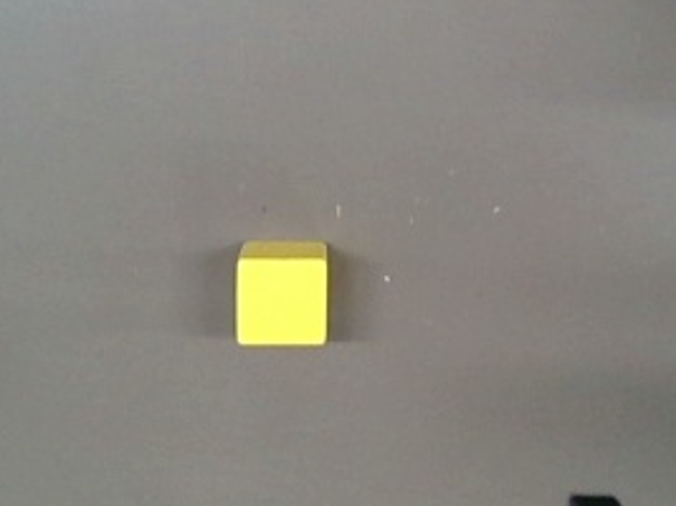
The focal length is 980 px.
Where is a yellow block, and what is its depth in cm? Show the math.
Location: (282, 274)
Edge pixels: (236, 293), (325, 293)
Apparent size = 325 − 236 = 89 px
Actual size ≈ 4.9 cm
Depth = focal length × actual size / apparent size = 980 × 4.9 / 89 = 54.0 cm
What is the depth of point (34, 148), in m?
0.584
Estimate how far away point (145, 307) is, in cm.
59.7
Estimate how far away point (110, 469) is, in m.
0.611
